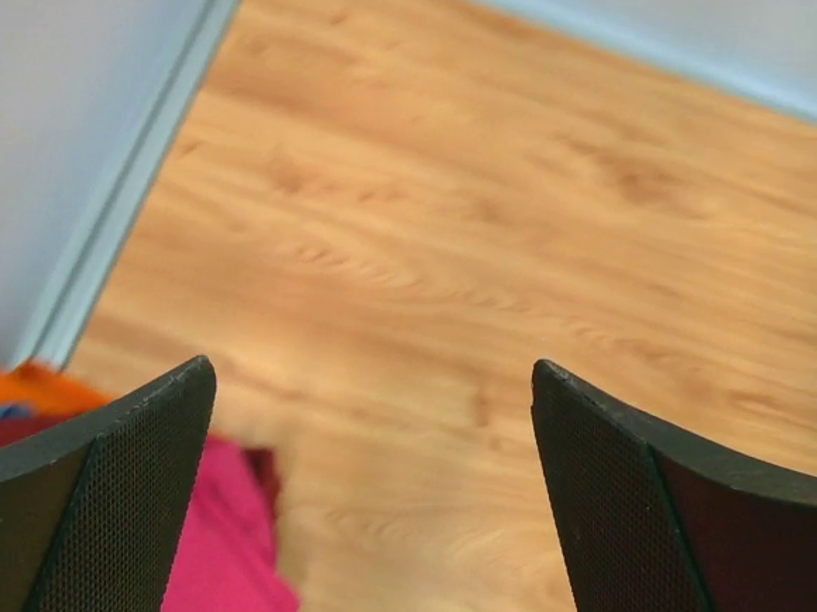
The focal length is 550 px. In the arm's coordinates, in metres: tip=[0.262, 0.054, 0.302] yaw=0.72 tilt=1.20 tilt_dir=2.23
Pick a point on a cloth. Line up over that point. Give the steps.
Cloth: pixel (226, 591)
Going straight down, the gripper lands at: (317, 452)
Error right in the picture ≈ -0.053 m
Error up in the picture ≈ -0.084 m
Picture right, in the arm's axes = (cos(yaw), sin(yaw)) = (cos(0.72), sin(0.72)) = (0.752, 0.659)
Picture up, in the arm's axes = (-sin(yaw), cos(yaw)) = (-0.659, 0.752)
Move = error right × picture right + error up × picture up = -0.053 × (0.752, 0.659) + (-0.084) × (-0.659, 0.752) = (0.016, -0.098) m
Target = tip + move = (0.262, 0.054) + (0.016, -0.098) = (0.278, -0.044) m
Distance to move = √(0.016² + (-0.098)²) = 0.099 m
Lined up before moving (within 0.02 m)? 0.099 ≥ 0.02, so no
